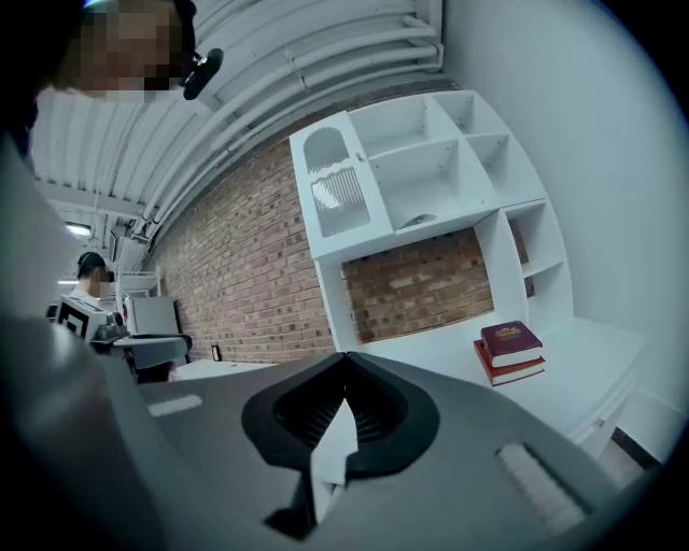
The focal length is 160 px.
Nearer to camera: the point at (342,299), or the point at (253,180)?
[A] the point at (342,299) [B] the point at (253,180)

A

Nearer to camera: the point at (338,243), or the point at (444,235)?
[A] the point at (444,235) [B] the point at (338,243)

B

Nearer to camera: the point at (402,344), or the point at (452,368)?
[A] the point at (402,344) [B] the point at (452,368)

B

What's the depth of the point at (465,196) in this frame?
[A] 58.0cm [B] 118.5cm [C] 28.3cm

A

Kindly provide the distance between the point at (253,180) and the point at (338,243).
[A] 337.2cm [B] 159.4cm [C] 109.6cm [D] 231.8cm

C

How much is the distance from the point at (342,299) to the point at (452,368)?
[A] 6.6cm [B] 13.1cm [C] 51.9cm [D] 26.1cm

C

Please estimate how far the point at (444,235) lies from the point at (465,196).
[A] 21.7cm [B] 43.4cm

A

